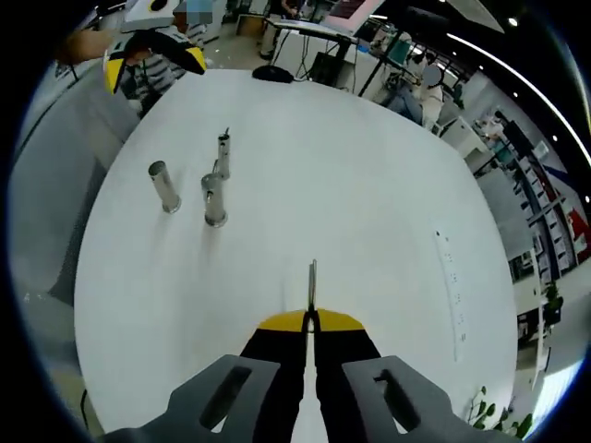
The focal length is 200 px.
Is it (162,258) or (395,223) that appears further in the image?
(395,223)

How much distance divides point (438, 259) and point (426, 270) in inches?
2.00

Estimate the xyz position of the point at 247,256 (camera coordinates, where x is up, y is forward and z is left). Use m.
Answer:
(-0.033, 0.200, 0.061)

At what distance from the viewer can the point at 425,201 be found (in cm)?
36.0

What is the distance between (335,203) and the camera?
0.271 metres

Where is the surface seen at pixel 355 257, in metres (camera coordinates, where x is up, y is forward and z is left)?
(-0.042, 0.241, -0.063)

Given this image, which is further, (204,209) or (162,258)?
(204,209)

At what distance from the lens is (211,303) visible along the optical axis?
0.165 metres

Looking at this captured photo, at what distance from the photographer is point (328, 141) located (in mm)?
336

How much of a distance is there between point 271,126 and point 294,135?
4.2cm

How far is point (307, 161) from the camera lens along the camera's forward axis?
0.959 ft

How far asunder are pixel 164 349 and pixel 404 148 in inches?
23.75

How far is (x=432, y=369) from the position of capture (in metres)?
0.194

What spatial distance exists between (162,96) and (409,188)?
574 mm

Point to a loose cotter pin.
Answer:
(313,281)

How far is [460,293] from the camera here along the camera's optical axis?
0.923 ft

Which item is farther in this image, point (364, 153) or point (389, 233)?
point (364, 153)

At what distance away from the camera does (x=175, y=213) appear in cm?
19.2
